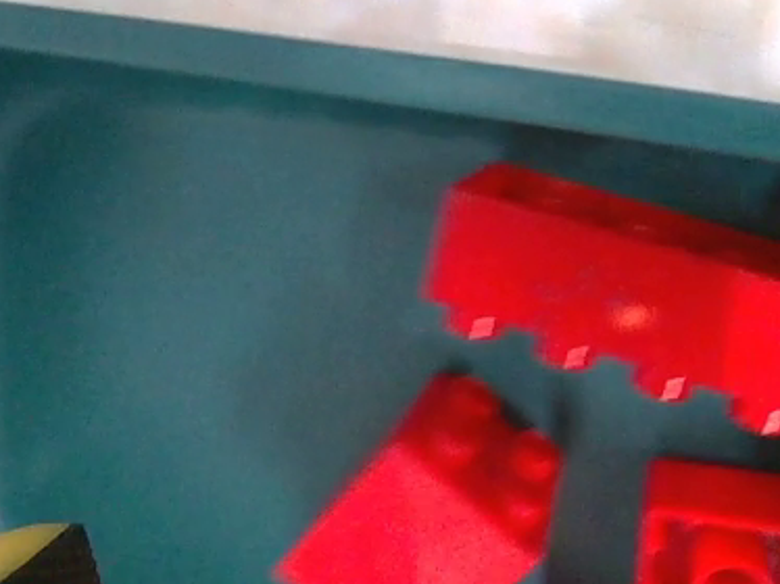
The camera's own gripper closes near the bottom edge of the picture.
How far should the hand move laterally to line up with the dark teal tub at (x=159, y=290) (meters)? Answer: 0.064 m to the left
